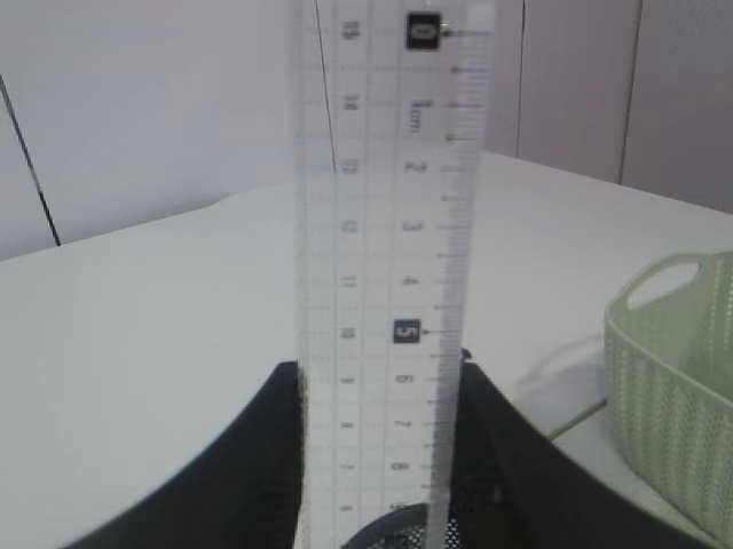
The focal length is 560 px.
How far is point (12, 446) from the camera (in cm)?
37.9
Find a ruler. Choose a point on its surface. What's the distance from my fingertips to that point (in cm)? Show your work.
Where the fingertips would meet: pixel (377, 403), depth ≈ 12.0 cm
Ruler: pixel (391, 79), depth ≈ 9.0 cm
Forward = object depth - fingertip depth = 9.0 - 12.0 = -3.0 cm
Right of the fingertips ≈ 0.2 cm
Down from the fingertips ≈ -6.0 cm
Distance = sqrt(forward^2 + right^2 + down^2) = sqrt((-3.0)^2 + 0.2^2 + (-6.0)^2) = 6.7 cm
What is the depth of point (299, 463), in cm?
11.0
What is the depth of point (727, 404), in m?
0.234
